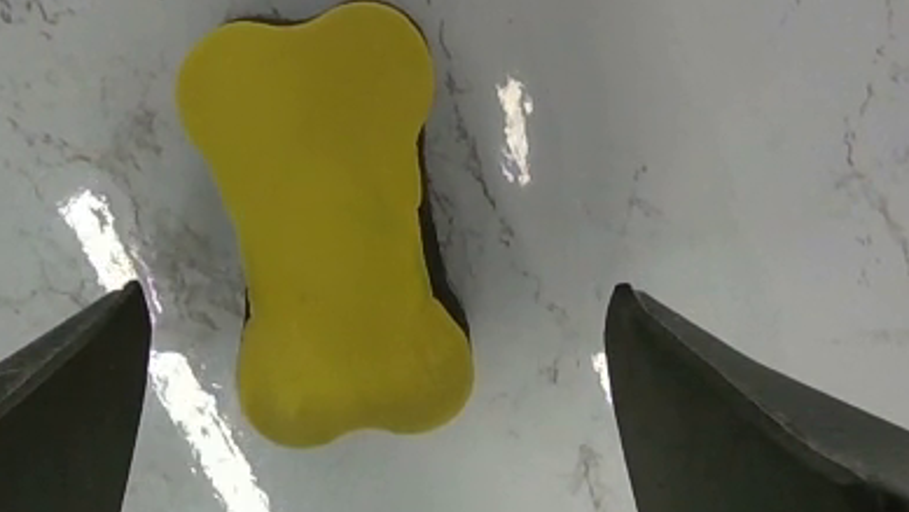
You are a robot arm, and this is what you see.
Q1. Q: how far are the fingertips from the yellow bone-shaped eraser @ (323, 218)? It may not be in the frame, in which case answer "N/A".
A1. approx. 0.7 in

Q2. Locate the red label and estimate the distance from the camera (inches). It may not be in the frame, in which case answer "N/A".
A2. N/A

